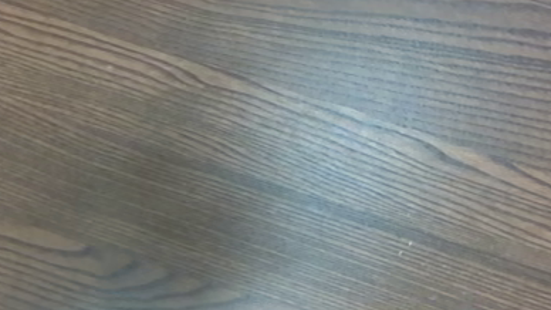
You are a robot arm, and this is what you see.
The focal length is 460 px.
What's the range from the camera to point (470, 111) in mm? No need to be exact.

Approximately 376 mm.

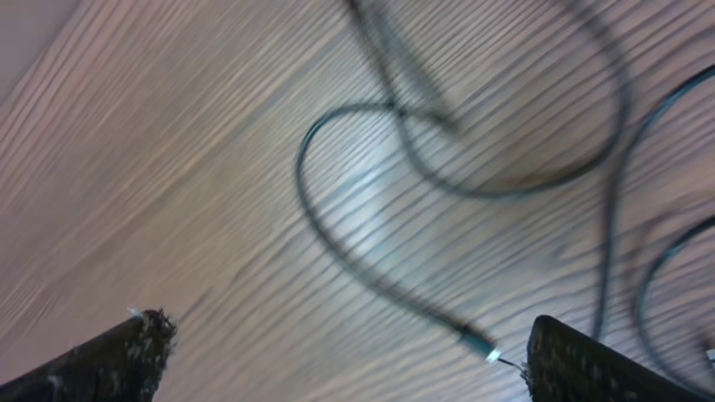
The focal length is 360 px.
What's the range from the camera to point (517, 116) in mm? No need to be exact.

Approximately 228 mm.

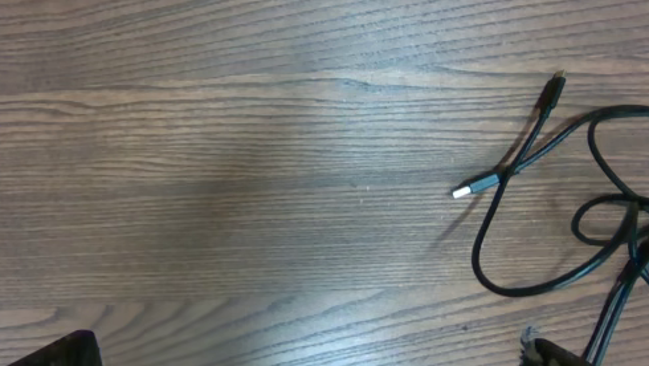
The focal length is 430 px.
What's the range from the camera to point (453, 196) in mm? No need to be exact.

Approximately 321 mm.

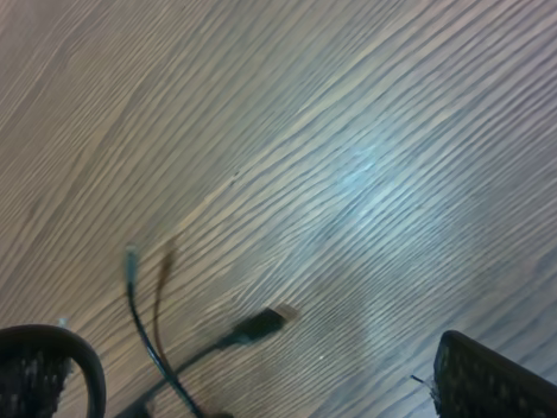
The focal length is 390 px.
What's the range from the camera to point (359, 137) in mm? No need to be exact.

Approximately 258 mm.

